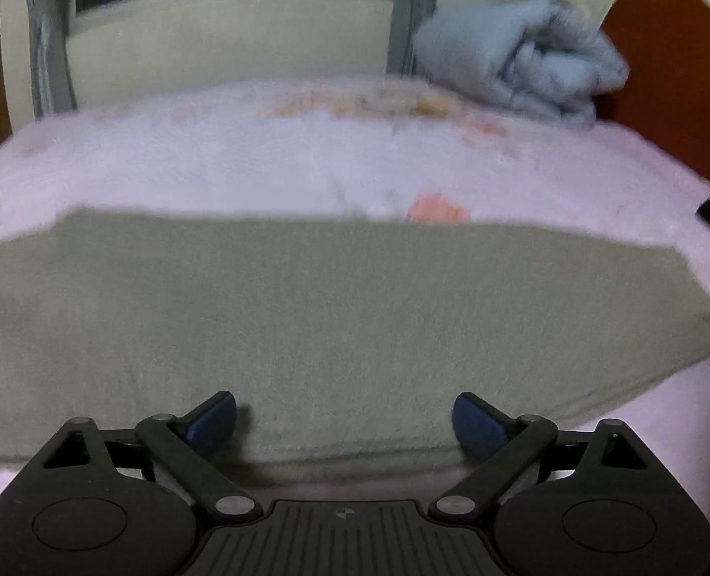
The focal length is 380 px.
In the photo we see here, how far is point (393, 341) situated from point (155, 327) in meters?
0.139

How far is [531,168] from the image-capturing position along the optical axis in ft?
1.579

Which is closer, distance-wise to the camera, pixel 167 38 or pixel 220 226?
pixel 220 226

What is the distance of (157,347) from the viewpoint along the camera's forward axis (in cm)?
18.8

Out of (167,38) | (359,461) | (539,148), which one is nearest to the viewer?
(359,461)

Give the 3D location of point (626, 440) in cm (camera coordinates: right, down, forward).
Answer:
(7.1, 3.8, 7.3)

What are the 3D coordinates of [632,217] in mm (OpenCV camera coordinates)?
(376, -102, 401)

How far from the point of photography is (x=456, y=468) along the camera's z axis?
147 millimetres

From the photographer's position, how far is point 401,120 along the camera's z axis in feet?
2.017

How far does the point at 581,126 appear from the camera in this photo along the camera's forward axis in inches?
33.45

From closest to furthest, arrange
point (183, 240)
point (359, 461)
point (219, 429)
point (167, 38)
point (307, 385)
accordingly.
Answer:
1. point (219, 429)
2. point (359, 461)
3. point (307, 385)
4. point (183, 240)
5. point (167, 38)

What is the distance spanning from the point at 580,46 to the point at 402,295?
0.960 meters

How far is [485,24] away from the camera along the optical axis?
0.709 metres

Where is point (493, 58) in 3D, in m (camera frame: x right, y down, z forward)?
(0.327, -0.544, 0.718)

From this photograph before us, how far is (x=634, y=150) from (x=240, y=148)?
0.949 m

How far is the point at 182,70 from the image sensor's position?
52.78 inches

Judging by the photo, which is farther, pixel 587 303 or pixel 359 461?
pixel 587 303

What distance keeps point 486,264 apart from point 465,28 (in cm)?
87.4

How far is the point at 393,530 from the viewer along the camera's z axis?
54 millimetres

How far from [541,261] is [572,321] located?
68mm

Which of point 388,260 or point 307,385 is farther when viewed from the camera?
point 388,260

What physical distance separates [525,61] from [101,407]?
3.302ft

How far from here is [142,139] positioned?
0.540 m
